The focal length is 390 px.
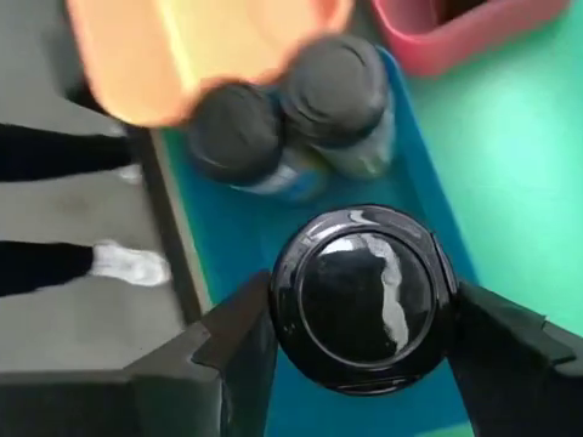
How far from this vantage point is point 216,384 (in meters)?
0.06

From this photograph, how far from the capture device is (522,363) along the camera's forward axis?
0.06 meters

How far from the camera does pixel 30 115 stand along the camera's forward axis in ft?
4.44

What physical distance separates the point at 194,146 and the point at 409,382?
5.22 inches

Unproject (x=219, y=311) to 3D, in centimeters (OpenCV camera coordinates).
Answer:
(-1.4, 1.9, 8.0)

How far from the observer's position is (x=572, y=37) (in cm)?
22.2

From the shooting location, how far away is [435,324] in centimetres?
8.5

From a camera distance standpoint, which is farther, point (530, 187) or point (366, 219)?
point (530, 187)

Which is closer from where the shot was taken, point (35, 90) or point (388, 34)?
point (388, 34)

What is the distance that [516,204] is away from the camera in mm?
228

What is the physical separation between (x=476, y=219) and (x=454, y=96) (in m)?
0.08

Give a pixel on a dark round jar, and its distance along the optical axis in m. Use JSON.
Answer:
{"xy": [363, 299], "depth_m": 0.086}

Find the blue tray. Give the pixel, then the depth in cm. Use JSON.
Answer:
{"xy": [420, 206], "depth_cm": 23.4}

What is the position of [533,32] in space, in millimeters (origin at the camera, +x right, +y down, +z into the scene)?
(148, -114, 229)

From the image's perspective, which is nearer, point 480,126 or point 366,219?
point 366,219

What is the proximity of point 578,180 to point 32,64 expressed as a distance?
162.4 cm

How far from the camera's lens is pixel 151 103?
247 millimetres

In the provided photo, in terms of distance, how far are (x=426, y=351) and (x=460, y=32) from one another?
19.0 centimetres

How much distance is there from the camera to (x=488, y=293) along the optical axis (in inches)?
3.44
